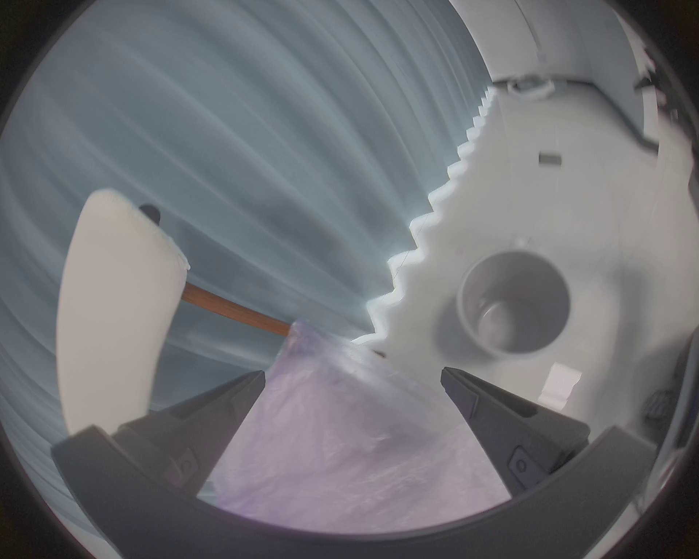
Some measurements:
Now determine: the spot at pixel (444, 179) or the spot at pixel (306, 349), which is farther from the camera? the spot at pixel (444, 179)
In this picture, how far from the camera is the spot at pixel (466, 278)? A rough figure will do. Spell it out. thirty-six centimetres
How far away does the spot at pixel (311, 244) sit from the point where this was shot? A rough figure will do. Spell it out. forty-nine centimetres
Given the spot at pixel (325, 319) and the spot at pixel (328, 212), return the one farther from the camera. the spot at pixel (325, 319)
how far away is the spot at pixel (391, 284) from the camera in this shot
A rough figure will do. Spell it out. sixty-seven centimetres
what is distance between the spot at pixel (444, 179) and the spot at pixel (311, 244)
A rough figure will do. Spell it out. seventy-three centimetres
